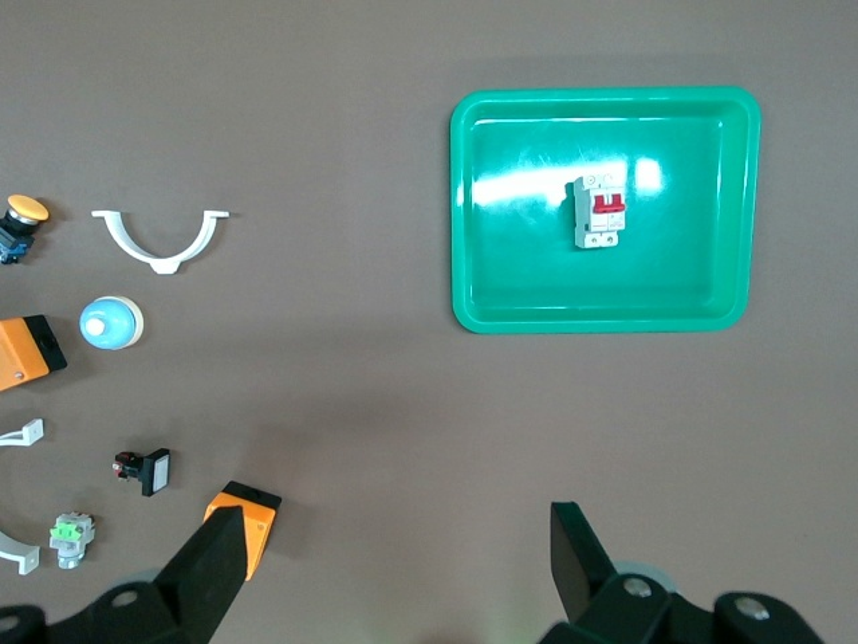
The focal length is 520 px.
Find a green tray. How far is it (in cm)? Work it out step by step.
Position in the image: (684, 144)
Opposite edges: (452, 209), (754, 209)
Size in pixels = 754 - 452 = 302 px
True size ≈ 33.3 cm
Distance from the camera = focal length · true size / size in pixels = 520 · 33.3 / 302 = 57.3 cm
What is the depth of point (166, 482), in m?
0.652
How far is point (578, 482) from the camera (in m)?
0.642
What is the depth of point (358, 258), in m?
0.607
